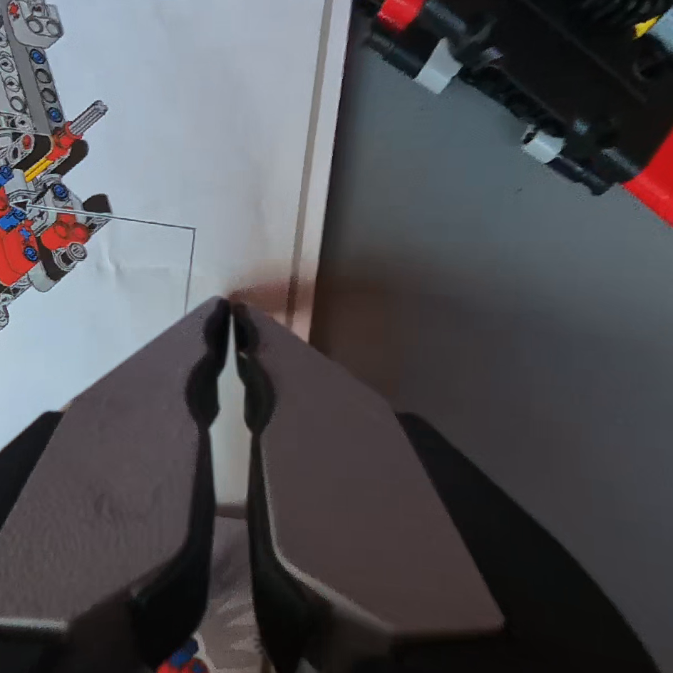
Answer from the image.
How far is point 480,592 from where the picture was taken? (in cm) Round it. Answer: 7 centimeters
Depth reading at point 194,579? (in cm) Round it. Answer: 7 centimeters
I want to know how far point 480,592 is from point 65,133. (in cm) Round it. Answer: 14 centimeters
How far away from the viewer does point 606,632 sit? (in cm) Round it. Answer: 7 centimeters
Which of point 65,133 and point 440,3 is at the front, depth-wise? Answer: point 440,3
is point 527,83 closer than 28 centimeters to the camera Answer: yep
